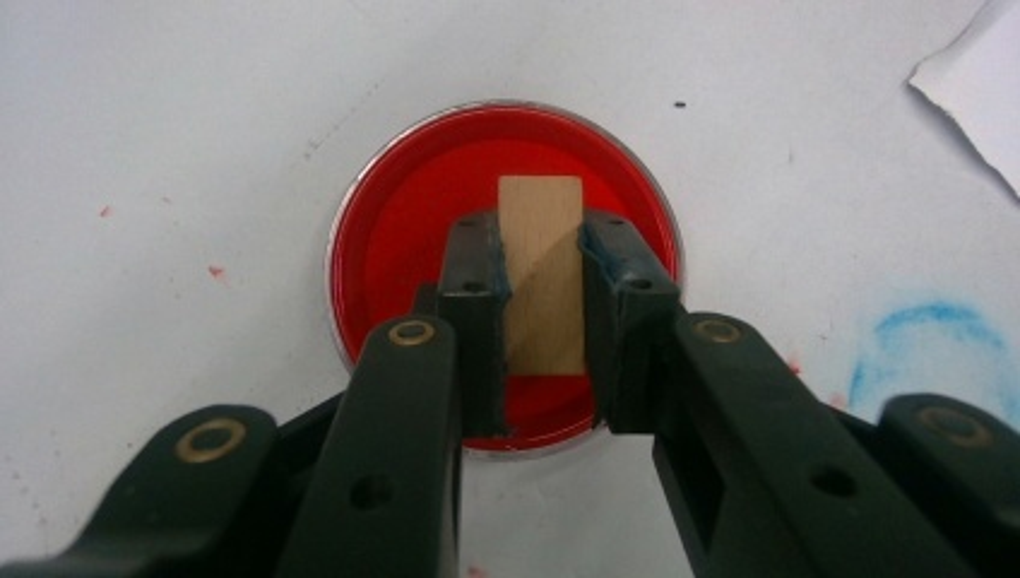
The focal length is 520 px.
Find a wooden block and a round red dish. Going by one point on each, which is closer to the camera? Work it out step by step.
Wooden block: at (540, 198), depth ≈ 9.4 cm
Round red dish: at (427, 184), depth ≈ 11.9 cm
Compare the depths: 9.4 < 11.9
Answer: wooden block
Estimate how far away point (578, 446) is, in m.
0.125
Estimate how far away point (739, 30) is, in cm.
13.3
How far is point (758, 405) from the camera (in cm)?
6.2
